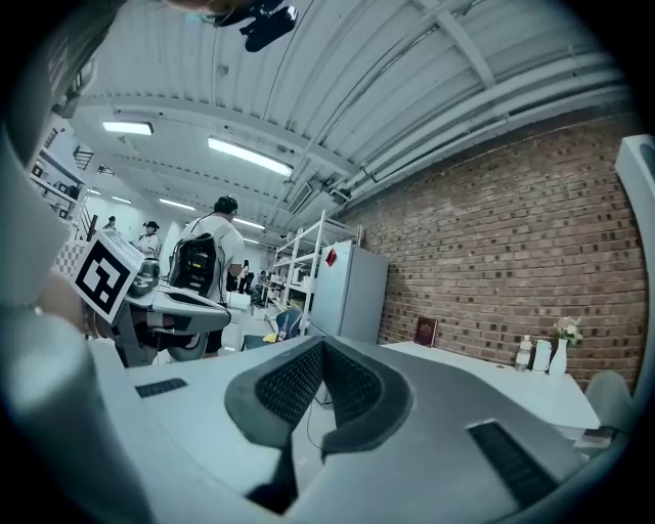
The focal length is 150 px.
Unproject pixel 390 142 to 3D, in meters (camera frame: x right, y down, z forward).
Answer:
(0.787, -1.480, 1.603)

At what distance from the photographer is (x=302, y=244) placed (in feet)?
9.623

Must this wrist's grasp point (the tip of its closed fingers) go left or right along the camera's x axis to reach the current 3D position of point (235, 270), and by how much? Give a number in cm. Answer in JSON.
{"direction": "left", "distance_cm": 74.5}

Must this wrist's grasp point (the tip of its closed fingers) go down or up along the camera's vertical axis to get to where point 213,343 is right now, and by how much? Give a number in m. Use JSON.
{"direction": "down", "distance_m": 0.600}

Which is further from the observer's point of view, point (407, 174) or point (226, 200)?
point (407, 174)

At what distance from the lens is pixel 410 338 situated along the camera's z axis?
120.2cm

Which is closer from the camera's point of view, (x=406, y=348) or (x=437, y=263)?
(x=406, y=348)

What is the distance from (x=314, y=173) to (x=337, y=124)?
1039mm

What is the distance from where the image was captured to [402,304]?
1381mm

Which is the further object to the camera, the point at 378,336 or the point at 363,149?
the point at 363,149

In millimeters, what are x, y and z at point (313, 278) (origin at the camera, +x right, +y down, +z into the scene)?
(-162, 215, 1728)

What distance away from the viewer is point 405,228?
156.0 cm

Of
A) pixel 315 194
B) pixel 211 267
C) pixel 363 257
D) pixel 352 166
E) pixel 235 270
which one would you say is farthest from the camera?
pixel 315 194

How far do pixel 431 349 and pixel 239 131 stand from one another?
3.317 metres

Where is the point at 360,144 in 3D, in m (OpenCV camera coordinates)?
(0.430, -1.515, 1.741)

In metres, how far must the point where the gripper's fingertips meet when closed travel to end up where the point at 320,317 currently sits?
1.443

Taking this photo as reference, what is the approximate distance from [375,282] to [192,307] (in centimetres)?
146.4

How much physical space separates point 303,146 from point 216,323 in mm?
2204

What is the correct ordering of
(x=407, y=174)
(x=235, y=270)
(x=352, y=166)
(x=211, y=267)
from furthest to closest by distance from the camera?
(x=352, y=166) → (x=407, y=174) → (x=235, y=270) → (x=211, y=267)

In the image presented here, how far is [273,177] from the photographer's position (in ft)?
9.053

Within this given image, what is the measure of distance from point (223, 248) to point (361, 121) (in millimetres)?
1933

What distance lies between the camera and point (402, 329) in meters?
1.301

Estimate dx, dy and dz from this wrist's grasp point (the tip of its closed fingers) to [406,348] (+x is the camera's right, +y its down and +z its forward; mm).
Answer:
(580, 593, 860)

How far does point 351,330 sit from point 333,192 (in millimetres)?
2082

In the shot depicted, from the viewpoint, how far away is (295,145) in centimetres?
168.7

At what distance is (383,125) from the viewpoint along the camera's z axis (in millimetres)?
1389

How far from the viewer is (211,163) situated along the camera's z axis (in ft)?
7.783
